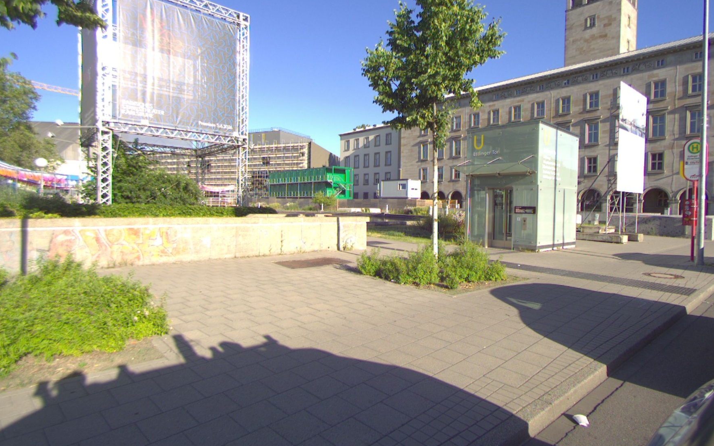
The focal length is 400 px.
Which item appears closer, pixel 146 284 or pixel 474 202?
pixel 146 284

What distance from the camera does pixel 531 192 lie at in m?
13.3

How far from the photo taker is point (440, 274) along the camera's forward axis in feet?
25.3

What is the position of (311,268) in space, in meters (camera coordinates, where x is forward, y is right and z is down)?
(8.31, -0.93, 0.90)

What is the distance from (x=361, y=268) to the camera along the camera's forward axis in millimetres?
7901

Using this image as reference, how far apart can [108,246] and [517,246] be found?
1188 cm

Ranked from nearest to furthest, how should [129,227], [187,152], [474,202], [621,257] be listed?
1. [129,227]
2. [621,257]
3. [474,202]
4. [187,152]

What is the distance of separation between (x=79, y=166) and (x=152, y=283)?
13750mm

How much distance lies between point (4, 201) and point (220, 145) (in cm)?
885

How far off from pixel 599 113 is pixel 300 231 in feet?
179

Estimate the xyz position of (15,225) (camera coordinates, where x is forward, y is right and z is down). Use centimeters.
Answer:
(693, -578, 4)

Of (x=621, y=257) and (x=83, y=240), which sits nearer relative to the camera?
(x=83, y=240)

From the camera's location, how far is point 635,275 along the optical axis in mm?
8570

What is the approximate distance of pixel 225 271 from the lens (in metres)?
7.66

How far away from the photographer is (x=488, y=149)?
14.4 metres

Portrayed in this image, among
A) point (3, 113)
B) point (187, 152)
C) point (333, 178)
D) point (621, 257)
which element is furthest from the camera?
point (333, 178)

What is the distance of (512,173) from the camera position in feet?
45.4

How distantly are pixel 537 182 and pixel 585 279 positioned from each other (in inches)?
233

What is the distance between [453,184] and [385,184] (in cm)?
1228

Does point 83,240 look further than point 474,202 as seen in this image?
No

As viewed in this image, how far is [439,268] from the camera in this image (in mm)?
7460

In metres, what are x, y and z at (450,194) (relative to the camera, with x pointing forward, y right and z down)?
(69.58, 16.28, -4.68)

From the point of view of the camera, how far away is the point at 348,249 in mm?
11590
